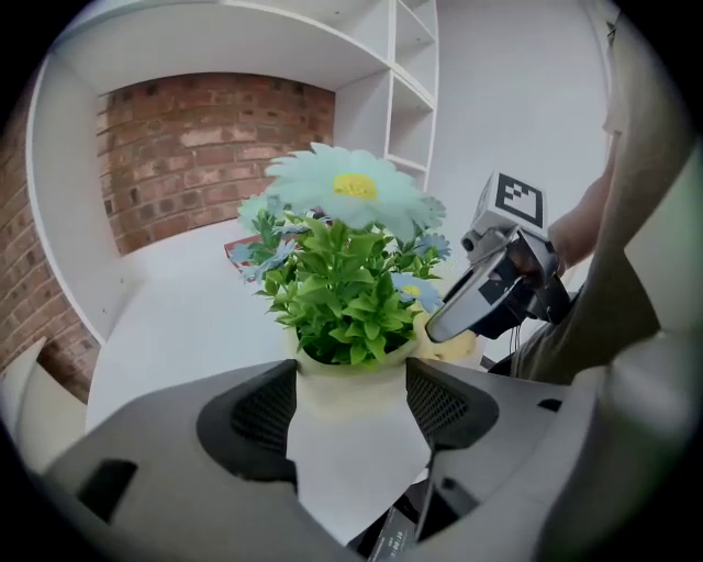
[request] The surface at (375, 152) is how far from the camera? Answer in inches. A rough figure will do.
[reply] 15 in.
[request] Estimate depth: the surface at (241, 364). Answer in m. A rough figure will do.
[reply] 0.16 m.
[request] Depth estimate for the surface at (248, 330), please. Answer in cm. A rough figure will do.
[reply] 20 cm.
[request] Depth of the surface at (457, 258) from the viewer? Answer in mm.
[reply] 510 mm.
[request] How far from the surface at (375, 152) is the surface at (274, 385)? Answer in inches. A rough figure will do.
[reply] 21 in.
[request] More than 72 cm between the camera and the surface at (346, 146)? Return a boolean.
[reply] False
